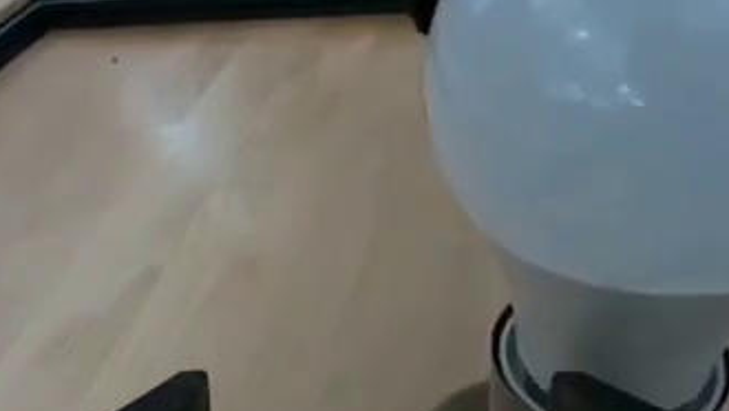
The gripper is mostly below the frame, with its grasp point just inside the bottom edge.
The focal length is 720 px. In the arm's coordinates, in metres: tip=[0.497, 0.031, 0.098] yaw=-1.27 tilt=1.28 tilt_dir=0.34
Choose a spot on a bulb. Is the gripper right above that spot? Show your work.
Bulb: pixel (708, 76)
Going straight down, the gripper lands: below the picture
Offset right in the picture ~ 0.036 m
Offset up in the picture ~ -0.006 m, after correcting for the viewing angle (in raw pixels, the point is above the landing spot)
Picture right, in the arm's axes = (cos(yaw), sin(yaw)) = (cos(-1.27), sin(-1.27)) = (0.296, -0.955)
Picture up, in the arm's axes = (-sin(yaw), cos(yaw)) = (0.955, 0.296)
Move = offset right * picture right + offset up * picture up = 0.036 * (0.296, -0.955) + (-0.006) * (0.955, 0.296) = (0.005, -0.036) m
Target = tip + move = (0.497, 0.031) + (0.005, -0.036) = (0.502, -0.005) m
Length of the move = sqrt(0.005**2 + (-0.036)**2) = 0.036 m
Lined up (within 0.02 m)? 0.036 >= 0.02, so no
